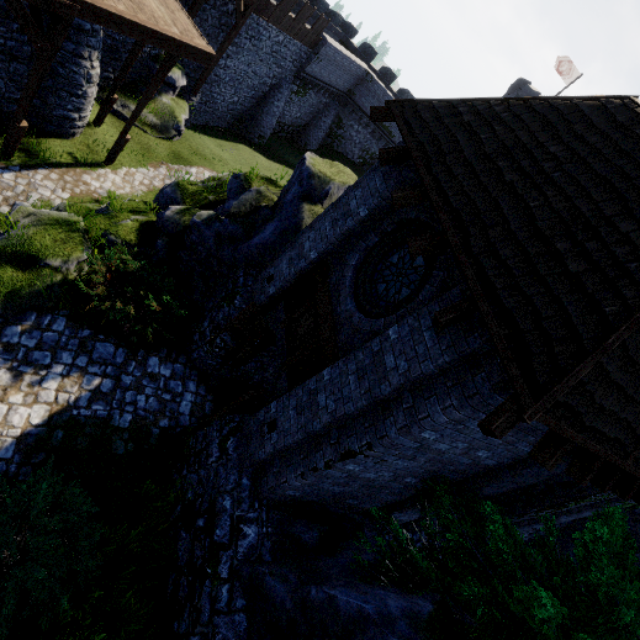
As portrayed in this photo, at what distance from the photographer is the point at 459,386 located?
16.8 ft

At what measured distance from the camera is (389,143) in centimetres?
3938

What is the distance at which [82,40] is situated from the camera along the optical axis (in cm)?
1277

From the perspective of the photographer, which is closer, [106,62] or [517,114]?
[517,114]

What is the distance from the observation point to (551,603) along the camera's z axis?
4610 millimetres

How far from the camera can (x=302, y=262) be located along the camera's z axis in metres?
8.96

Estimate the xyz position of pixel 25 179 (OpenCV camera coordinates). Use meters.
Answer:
(-9.44, -4.53, 12.91)

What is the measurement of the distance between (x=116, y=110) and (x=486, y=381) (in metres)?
20.4

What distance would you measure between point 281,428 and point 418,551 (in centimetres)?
322

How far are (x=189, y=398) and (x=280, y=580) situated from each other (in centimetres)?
500

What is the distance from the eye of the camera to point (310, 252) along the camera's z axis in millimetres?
8885

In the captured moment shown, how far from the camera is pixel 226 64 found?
23997 mm

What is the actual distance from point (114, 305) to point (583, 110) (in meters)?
9.98

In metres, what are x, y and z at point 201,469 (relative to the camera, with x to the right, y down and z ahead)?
(-2.39, 3.03, 8.22)

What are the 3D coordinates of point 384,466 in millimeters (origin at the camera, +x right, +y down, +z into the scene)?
(1076, 2423, 6577)

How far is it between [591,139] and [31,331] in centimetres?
1120

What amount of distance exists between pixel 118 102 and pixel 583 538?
73.7ft

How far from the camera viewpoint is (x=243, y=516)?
23.6ft

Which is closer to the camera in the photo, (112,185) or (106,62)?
(112,185)

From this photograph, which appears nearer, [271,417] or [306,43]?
[271,417]

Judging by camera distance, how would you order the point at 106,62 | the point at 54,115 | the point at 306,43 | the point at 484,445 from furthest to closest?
1. the point at 306,43
2. the point at 106,62
3. the point at 54,115
4. the point at 484,445

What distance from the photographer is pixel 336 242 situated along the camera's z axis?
8.43 metres

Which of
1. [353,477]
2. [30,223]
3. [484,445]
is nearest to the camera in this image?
[484,445]
